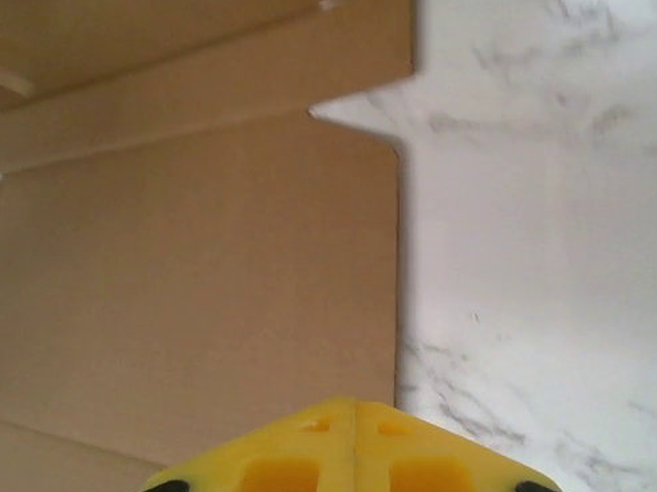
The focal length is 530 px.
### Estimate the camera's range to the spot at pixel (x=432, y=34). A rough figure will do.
As far as I can tell, the spot at pixel (x=432, y=34) is 8 in from the camera.

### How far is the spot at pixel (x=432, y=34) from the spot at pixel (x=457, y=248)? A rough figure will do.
The estimated distance from the spot at pixel (x=457, y=248) to the spot at pixel (x=432, y=34) is 3 in.

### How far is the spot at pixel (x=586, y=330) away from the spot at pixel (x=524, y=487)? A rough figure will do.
The spot at pixel (x=586, y=330) and the spot at pixel (x=524, y=487) are 4 in apart.

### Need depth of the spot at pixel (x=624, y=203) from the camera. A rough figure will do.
The distance between the camera and the spot at pixel (x=624, y=203) comes out to 6 in.

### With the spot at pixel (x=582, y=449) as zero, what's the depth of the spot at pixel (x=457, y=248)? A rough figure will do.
Compared with the spot at pixel (x=582, y=449), the spot at pixel (x=457, y=248) is farther from the lens by 1 in.

